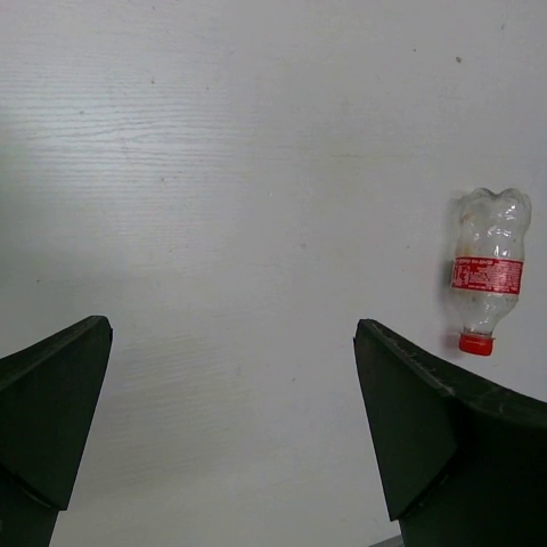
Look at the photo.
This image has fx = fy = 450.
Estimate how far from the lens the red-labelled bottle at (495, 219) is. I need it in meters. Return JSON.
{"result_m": 0.415}
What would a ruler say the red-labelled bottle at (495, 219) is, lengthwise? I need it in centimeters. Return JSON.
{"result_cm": 15.4}
